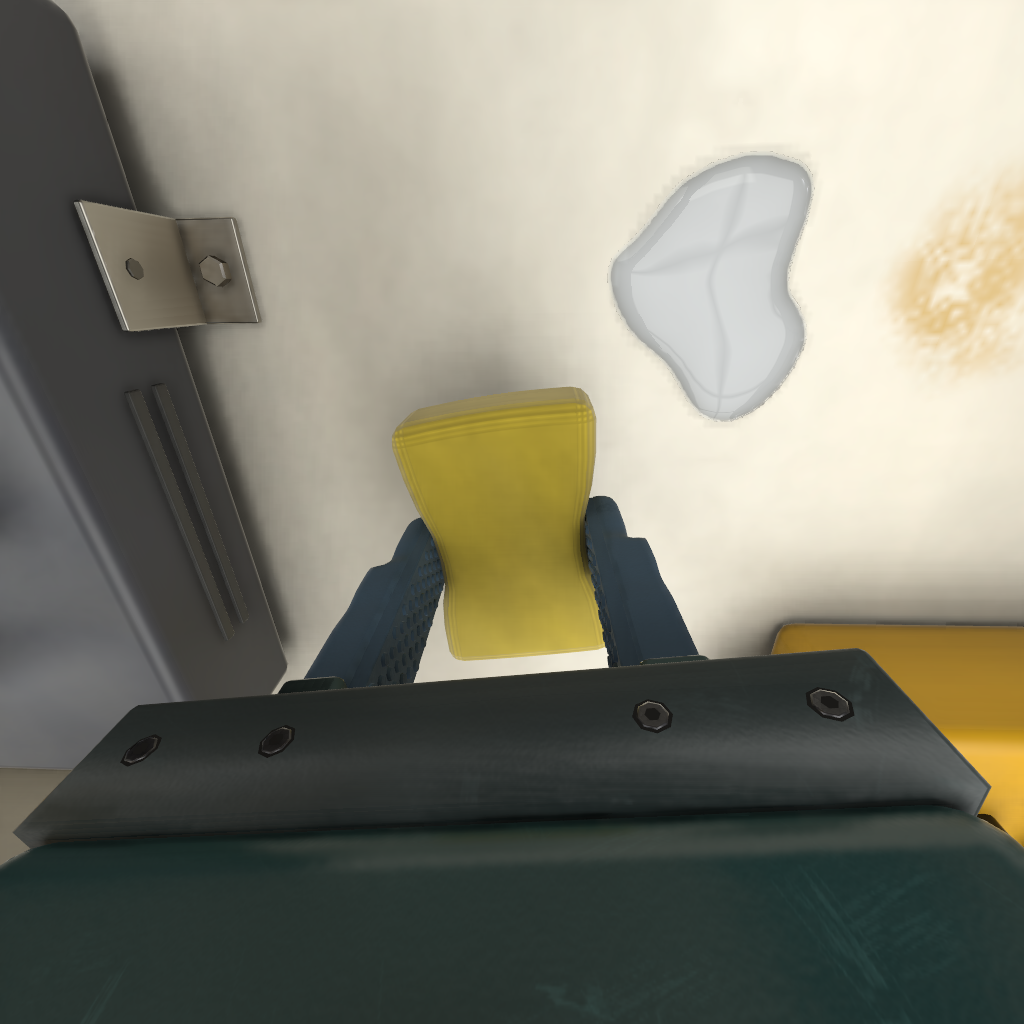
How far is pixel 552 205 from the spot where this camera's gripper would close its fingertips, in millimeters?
114

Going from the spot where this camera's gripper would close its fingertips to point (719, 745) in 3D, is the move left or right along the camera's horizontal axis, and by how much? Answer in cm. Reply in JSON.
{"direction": "right", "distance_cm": 2.3}

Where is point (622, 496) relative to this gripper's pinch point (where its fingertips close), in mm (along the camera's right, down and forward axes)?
(50, -14, 49)

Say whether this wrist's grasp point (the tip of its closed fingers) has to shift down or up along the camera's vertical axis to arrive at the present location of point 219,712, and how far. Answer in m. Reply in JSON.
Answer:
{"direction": "down", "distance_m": 0.023}

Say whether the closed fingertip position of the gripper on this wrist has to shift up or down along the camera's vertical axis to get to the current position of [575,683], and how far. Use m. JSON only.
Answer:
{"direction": "down", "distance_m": 0.017}

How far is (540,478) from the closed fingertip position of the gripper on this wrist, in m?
0.032

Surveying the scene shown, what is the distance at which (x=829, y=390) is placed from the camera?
17.7 cm

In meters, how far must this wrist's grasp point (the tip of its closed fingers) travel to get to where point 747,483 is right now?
0.114

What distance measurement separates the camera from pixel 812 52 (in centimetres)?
13.3

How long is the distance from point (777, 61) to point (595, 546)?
0.159m

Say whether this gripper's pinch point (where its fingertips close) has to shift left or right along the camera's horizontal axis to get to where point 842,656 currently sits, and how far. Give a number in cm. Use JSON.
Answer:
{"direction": "right", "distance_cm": 4.3}

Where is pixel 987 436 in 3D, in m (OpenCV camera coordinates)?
(0.196, -0.031, 0.182)

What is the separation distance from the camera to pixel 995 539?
203mm

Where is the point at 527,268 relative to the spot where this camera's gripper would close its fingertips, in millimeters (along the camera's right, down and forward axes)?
(5, -96, 10)

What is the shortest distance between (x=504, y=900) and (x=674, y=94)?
0.201m

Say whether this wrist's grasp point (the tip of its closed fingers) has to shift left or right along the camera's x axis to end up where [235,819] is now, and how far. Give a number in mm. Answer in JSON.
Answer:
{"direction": "left", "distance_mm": 33}

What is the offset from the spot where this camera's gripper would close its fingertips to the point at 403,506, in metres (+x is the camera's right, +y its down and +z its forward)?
(-0.052, -0.010, 0.056)

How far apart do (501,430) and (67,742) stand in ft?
0.720

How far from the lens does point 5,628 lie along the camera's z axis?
0.500 feet

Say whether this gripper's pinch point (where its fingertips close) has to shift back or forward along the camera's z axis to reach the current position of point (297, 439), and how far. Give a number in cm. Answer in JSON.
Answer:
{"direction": "forward", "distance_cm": 4.4}
